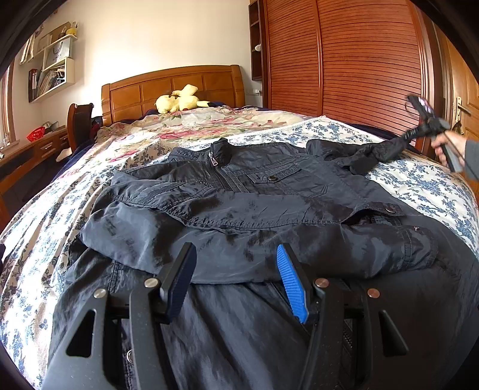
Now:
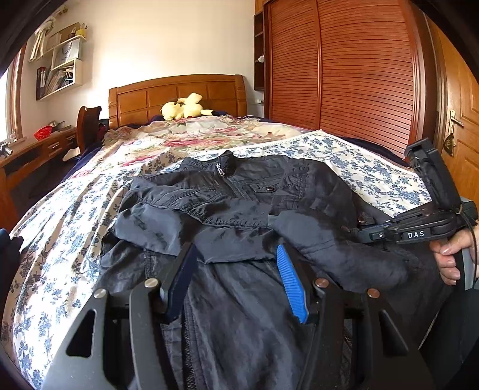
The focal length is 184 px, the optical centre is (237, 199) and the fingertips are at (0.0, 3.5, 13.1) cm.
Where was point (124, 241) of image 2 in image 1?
[90, 250]
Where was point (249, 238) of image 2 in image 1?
[246, 247]
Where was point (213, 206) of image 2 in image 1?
[201, 202]
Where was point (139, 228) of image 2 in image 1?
[108, 233]
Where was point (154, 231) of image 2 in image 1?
[125, 237]
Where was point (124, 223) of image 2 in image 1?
[93, 227]
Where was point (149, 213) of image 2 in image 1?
[123, 213]
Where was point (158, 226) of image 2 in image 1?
[130, 231]
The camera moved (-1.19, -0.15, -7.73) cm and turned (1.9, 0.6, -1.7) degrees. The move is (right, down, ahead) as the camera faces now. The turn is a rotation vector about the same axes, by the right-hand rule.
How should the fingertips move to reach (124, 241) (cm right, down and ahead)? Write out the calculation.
In image 1: (90, 250)
Lens distortion: too large to triangulate
Depth by eye ≈ 24.8 cm
Right of the camera ≈ -18.2 cm
Down from the camera ≈ 6.7 cm
Offset = (right, down, depth) − fingertips = (-18.2, 6.7, 24.8) − (0.0, 3.5, 13.1) = (-18.2, 3.2, 11.7) cm
Is that point where the fingertips would close? no
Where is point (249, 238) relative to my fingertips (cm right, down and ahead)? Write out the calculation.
In image 1: (246, 247)
Lens distortion: small
Without the rotation = (246, 247) rotated by (-1.9, -0.6, 1.7) degrees = (243, 254)
Disparity in y = 254 − 238 = 16 px
Pixels from centre = 254 − 199 = 55 px
Depth = (focal length × move down − pixels from centre × move ahead) / disparity = (184 × (-0.15) − 55 × (-7.73)) / 16 = (-27.6 − (-425.15)) / 16 = 397.55 / 16 = 24.8 cm
Right of the camera = (x − centre x) × depth / focal length = (249 − 237) × 24.8 / 184 = 1.6 cm
Down from the camera = (y − centre y) × depth / focal length = (238 − 199) × 24.8 / 184 = 5.3 cm
Offset = (right, down, depth) − fingertips = (1.6, 5.3, 24.8) − (0.0, 3.5, 13.1) = (1.6, 1.8, 11.7) cm
Is that point where the fingertips would close? no
